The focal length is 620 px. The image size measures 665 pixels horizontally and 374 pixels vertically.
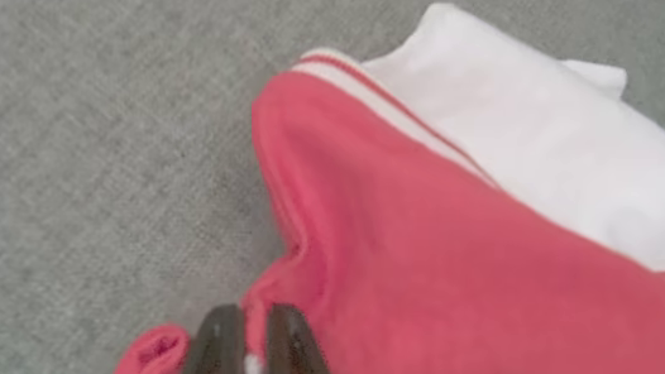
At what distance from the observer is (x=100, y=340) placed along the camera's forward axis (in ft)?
0.344

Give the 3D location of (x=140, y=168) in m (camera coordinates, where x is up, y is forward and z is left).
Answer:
(0.004, 0.123, 0.039)

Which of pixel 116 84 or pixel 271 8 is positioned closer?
pixel 116 84

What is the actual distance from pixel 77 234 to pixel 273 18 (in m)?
0.077

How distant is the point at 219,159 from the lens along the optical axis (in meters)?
0.134

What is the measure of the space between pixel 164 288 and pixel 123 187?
2.2 cm

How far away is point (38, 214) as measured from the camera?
10.9cm

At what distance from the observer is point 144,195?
0.121 meters

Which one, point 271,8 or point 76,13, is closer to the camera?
point 76,13

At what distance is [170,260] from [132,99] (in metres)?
0.036

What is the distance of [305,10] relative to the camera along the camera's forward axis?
0.167 m

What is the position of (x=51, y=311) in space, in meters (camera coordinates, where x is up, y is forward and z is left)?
(-0.022, 0.103, 0.050)

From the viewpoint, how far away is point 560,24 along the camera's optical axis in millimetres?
232

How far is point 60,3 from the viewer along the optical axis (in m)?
0.131

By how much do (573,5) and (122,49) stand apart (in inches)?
6.77

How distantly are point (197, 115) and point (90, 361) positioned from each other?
0.059 meters

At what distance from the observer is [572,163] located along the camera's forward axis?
0.153 m

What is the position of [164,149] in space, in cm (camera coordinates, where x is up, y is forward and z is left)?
(0.8, 12.8, 3.5)

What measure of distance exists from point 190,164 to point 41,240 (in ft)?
0.116

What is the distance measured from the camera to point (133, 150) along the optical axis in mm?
124
